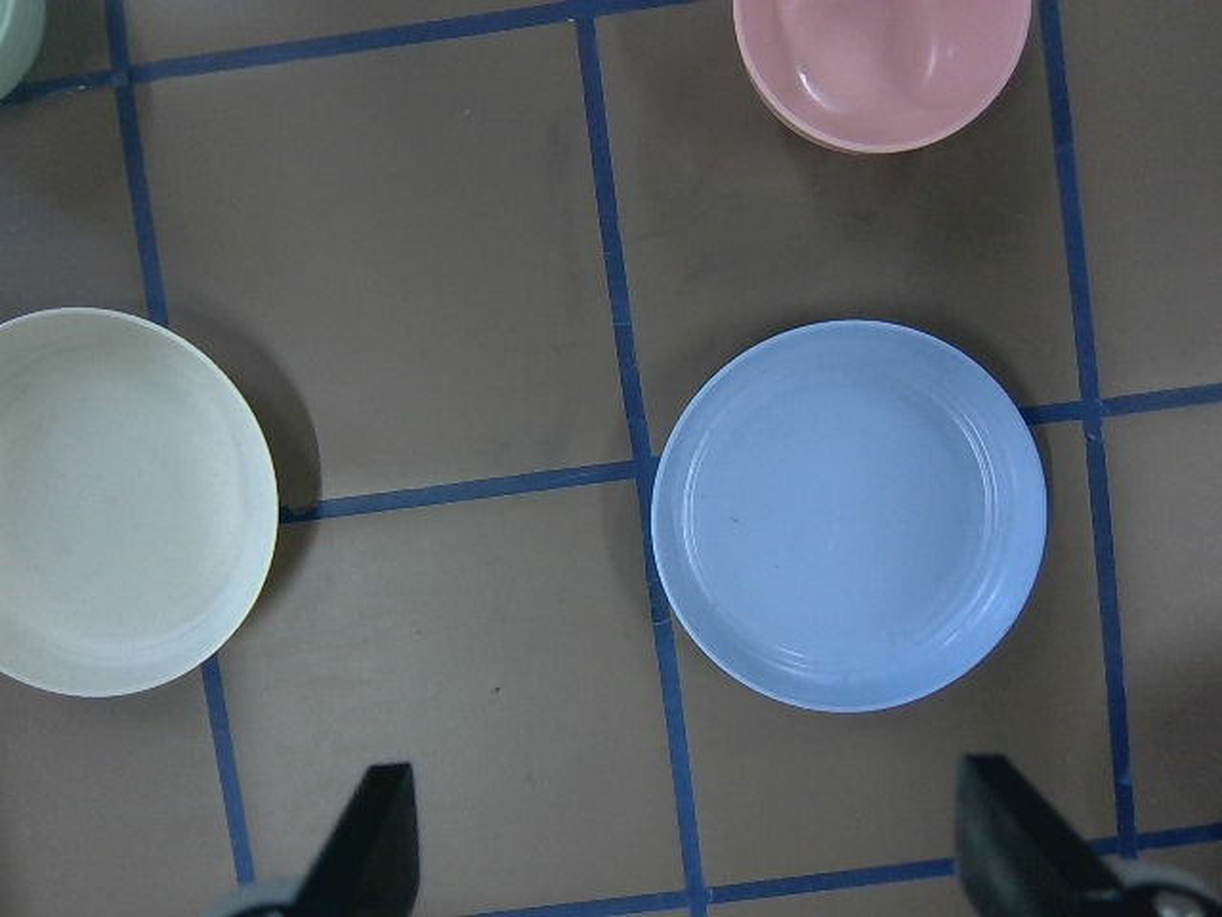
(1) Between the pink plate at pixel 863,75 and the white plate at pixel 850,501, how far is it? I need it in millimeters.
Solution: It's about 219 mm.
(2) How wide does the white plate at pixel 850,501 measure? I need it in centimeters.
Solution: About 20.0 cm across.
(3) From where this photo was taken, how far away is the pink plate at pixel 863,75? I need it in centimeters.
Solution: 45.2 cm.
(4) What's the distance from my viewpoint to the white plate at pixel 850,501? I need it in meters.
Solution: It's 0.470 m away.
